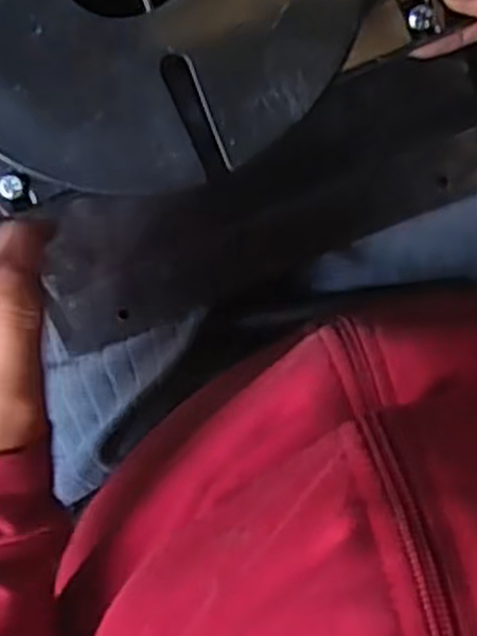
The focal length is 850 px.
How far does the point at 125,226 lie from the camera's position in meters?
0.414

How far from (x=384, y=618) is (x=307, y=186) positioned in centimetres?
26.4

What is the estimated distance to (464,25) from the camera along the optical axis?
1.169 ft

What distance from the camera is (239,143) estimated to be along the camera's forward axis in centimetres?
20.8

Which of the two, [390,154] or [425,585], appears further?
[390,154]

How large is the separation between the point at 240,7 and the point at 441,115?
222 millimetres

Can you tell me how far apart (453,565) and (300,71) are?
4.85 inches

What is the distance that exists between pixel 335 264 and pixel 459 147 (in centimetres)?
8.7

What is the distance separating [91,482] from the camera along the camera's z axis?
43.8 cm

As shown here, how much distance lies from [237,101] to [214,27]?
0.058 ft

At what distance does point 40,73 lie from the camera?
0.207 metres

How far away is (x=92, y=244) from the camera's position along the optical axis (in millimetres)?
416

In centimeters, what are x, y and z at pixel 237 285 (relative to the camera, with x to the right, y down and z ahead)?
(0.0, -1.7, 44.4)

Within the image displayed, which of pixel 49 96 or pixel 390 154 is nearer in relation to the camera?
pixel 49 96

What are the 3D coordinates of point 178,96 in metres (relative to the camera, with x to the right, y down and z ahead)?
(-0.014, -0.053, 0.207)

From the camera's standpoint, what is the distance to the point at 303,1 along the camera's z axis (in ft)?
0.656

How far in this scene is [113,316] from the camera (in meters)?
0.436

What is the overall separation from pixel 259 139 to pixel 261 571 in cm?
11.1

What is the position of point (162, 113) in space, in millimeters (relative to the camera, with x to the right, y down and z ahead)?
(-18, -49, 208)

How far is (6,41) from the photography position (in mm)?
205
